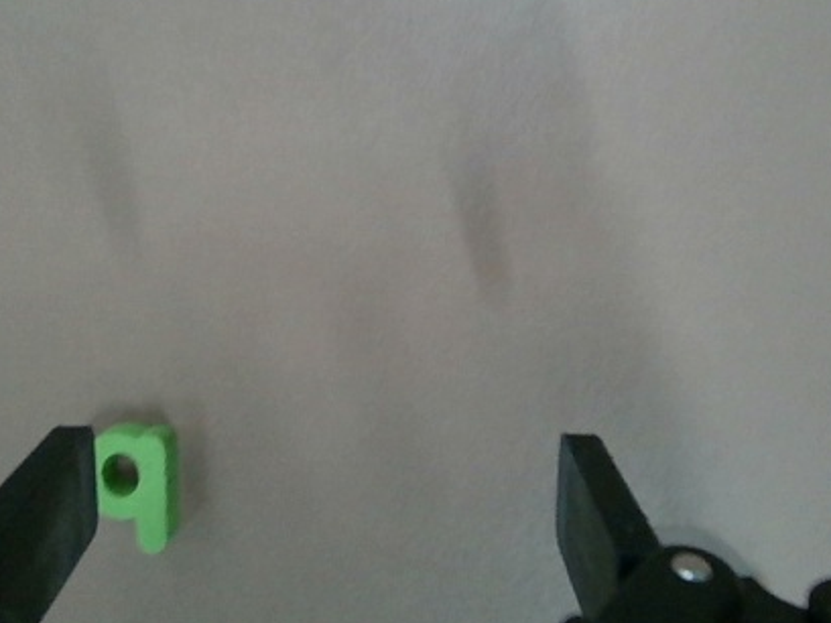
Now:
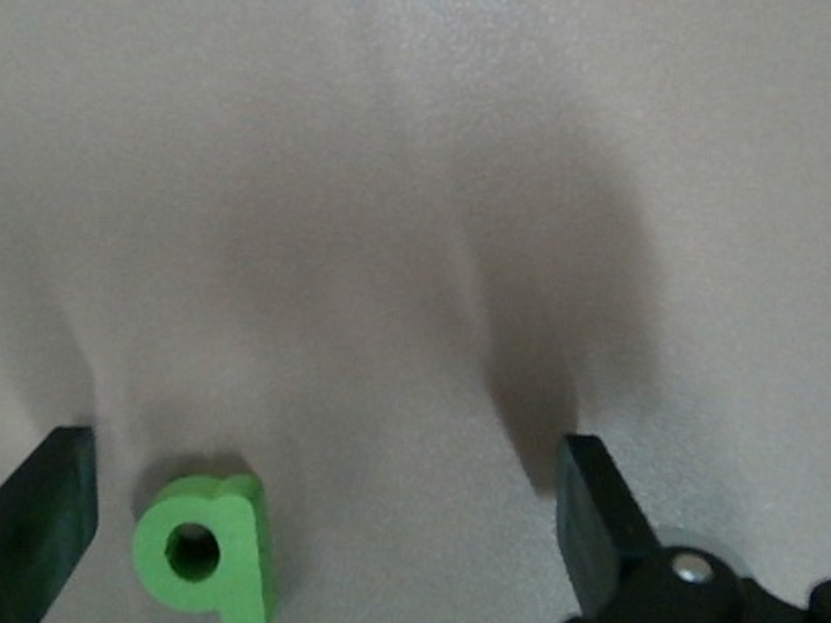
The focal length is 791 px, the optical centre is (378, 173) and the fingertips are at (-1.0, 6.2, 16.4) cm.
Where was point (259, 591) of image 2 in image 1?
[164, 508]
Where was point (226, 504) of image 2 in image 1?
[146, 443]
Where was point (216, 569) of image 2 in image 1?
[136, 489]
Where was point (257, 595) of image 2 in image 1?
[162, 511]
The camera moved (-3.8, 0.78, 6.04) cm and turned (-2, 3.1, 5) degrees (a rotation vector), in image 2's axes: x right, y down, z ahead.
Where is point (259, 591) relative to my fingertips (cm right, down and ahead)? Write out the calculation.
Match in image 1: (164, 508)
Lens distortion: small
Corrected for the turn = (164, 508) rotated by (2, -3.1, -5) degrees = (150, 500)
Parallax in x = 150 − 259 = -109 px
Pixels from centre = 150 − 378 = -228 px
Depth = (focal length × move right − pixels from centre × move ahead) / parallax = (791 × (-3.8) − (-228) × 6.04) / (-109) = (-3005.8 − (-1377.12)) / (-109) = -1628.68 / (-109) = 14.9 cm
Right of the camera = (x − centre x) × depth / focal length = (259 − 378) × 14.9 / 791 = -2.2 cm
Down from the camera = (y − centre y) × depth / focal length = (591 − 173) × 14.9 / 791 = 7.9 cm
From the fingertips = (right, down, depth) − fingertips = (-2.2, 7.9, 14.9) − (-1.0, 6.2, 16.4) = (-1.2, 1.7, -1.5) cm
If I closed now, would that point be between the fingertips? maybe
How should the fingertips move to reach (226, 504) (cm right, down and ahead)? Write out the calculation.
Match in image 1: (146, 443)
Lens distortion: small
Corrected for the turn = (146, 443) rotated by (2, -3.1, -5) degrees = (125, 438)
Parallax in x = 125 − 226 = -101 px
Pixels from centre = 125 − 378 = -253 px
Depth = (focal length × move right − pixels from centre × move ahead) / parallax = (791 × (-3.8) − (-253) × 6.04) / (-101) = (-3005.8 − (-1528.12)) / (-101) = -1477.68 / (-101) = 14.6 cm
Right of the camera = (x − centre x) × depth / focal length = (226 − 378) × 14.6 / 791 = -2.8 cm
Down from the camera = (y − centre y) × depth / focal length = (504 − 173) × 14.6 / 791 = 6.1 cm
From the fingertips = (right, down, depth) − fingertips = (-2.8, 6.1, 14.6) − (-1.0, 6.2, 16.4) = (-1.8, -0.1, -1.8) cm
If I closed now, would that point be between the fingertips? yes
